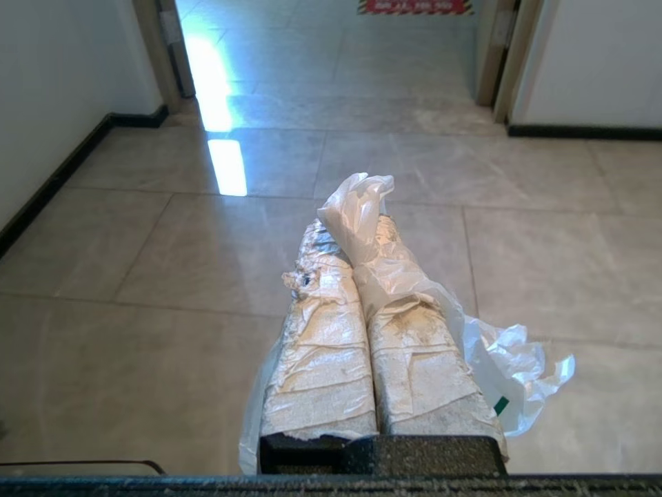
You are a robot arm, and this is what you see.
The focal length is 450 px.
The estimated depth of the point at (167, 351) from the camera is 3.1 ft.
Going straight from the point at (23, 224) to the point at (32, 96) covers 1.2 ft.
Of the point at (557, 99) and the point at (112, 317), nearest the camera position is the point at (112, 317).
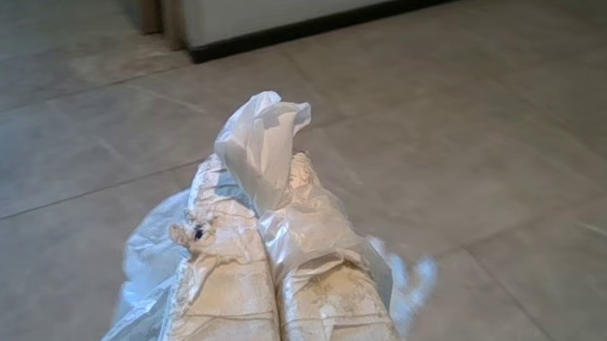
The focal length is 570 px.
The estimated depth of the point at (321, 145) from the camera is 4.2 ft.
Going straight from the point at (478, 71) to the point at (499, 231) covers 1.8 ft.
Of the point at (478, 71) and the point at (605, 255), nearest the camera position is the point at (605, 255).
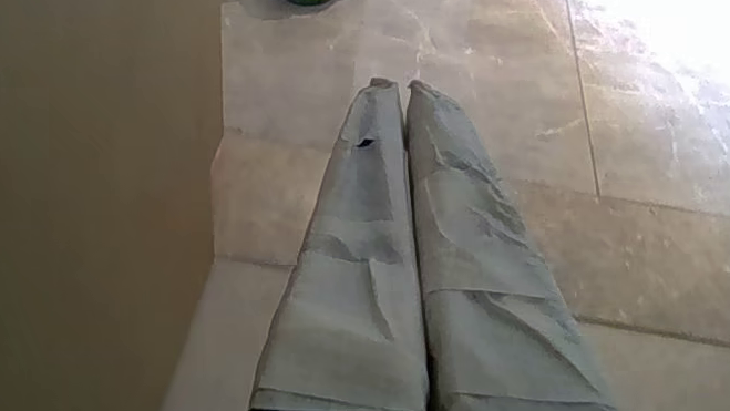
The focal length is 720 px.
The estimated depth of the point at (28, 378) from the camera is 1.6 ft.
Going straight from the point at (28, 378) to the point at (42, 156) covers 0.5 ft.
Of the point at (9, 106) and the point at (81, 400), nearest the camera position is the point at (9, 106).
